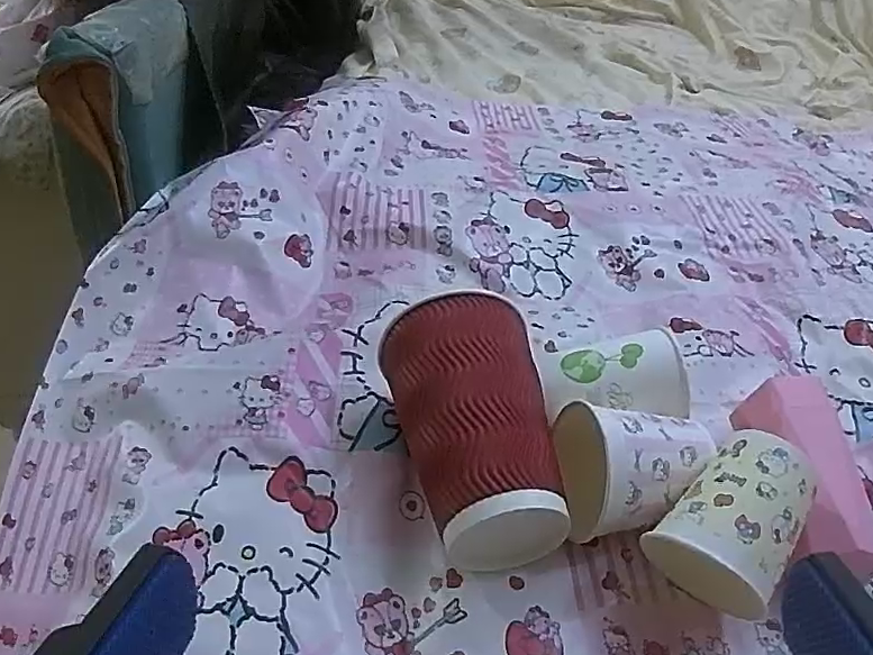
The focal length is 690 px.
If the arm on the image's left takes whichever of the two is further left, which does it take, the red ripple cup near column 454, row 357 or the small printed white cup near column 728, row 539? the red ripple cup
If the photo is rotated 90 degrees clockwise, which ends up farther right: the small printed white cup near column 728, row 539 or the red ripple cup near column 454, row 357? the red ripple cup
Which way should the camera pan to bring the small printed white cup near column 728, row 539 to the centre of the view, right or left? right
